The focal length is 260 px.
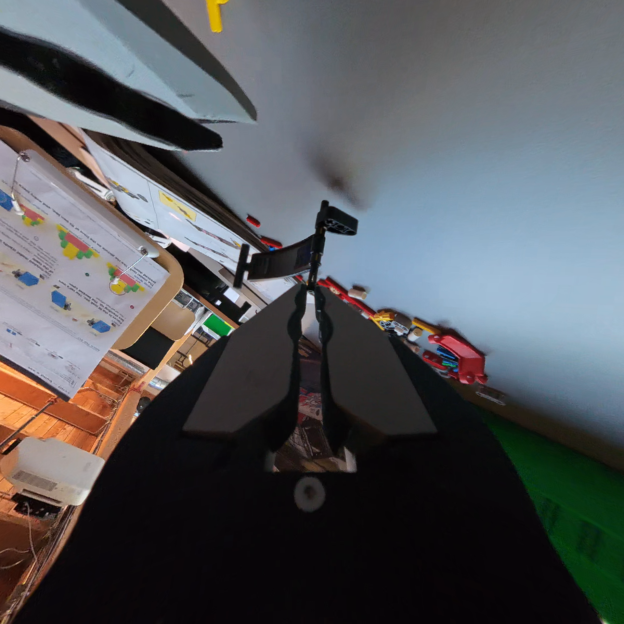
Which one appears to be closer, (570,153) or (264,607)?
(264,607)

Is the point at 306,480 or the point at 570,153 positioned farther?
the point at 570,153

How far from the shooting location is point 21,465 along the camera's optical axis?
2.187 meters

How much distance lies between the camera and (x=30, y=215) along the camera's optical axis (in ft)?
1.367

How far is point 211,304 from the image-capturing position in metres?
1.757

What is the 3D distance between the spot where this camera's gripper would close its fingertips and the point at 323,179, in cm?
6.3

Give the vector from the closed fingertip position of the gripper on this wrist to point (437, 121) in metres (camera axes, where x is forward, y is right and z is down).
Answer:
(-0.059, 0.045, -0.053)

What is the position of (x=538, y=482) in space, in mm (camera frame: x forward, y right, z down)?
(229, 198, 149)

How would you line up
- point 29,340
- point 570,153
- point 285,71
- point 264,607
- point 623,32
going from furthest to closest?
point 29,340, point 285,71, point 570,153, point 623,32, point 264,607

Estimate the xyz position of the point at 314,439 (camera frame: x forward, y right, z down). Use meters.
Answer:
(0.575, 0.005, 0.281)

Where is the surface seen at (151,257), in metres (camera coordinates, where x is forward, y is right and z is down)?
(0.452, -0.277, -0.093)

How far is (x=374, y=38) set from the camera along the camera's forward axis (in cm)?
8.6

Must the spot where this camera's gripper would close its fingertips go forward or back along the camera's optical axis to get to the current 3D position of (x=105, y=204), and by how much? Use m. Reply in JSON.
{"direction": "forward", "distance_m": 0.268}

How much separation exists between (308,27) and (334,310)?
0.104 meters

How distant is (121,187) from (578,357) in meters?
0.426

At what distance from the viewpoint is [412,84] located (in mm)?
90

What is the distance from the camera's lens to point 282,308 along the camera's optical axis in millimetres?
110

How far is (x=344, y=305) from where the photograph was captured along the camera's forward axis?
112 millimetres

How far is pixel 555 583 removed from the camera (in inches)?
1.69

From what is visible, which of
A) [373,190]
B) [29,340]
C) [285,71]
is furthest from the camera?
[29,340]

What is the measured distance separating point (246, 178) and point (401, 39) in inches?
5.73

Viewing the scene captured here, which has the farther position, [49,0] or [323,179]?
[323,179]

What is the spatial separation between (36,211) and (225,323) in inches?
64.51

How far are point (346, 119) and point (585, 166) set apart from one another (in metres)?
0.086

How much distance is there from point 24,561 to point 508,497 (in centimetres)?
419.1

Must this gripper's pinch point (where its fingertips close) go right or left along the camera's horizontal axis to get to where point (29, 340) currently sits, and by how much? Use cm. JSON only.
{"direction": "left", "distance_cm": 56.0}

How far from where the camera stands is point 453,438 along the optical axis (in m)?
0.063
